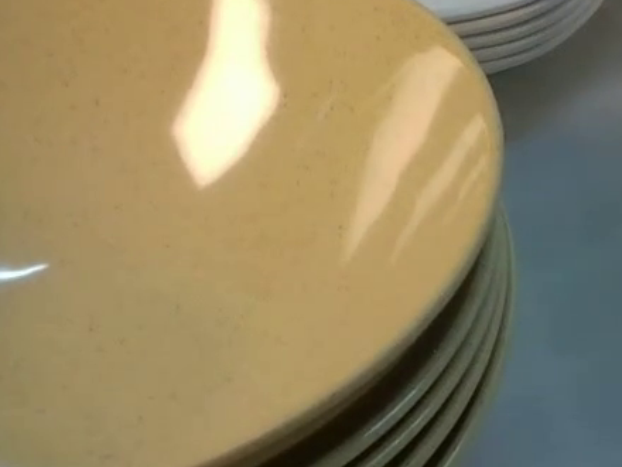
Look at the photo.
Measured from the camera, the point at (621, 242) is 441 mm away.
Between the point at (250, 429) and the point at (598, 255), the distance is 230 mm.
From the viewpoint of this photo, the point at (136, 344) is 373 mm away.
